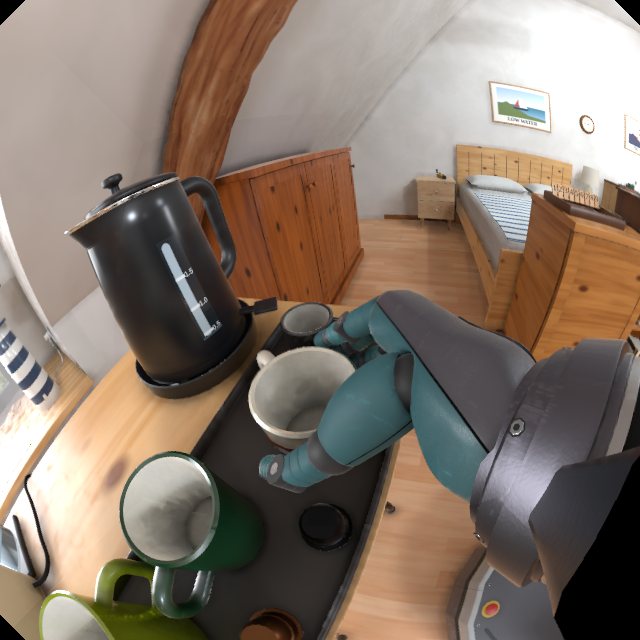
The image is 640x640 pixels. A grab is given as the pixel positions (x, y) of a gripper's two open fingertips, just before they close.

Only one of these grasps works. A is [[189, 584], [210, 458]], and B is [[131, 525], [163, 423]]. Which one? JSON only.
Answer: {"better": "A", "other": "slips"}

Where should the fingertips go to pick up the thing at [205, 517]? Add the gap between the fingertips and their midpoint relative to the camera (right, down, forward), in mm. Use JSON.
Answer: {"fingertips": [[173, 579], [214, 459]], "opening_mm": 90, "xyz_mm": [-78, 122, 115]}

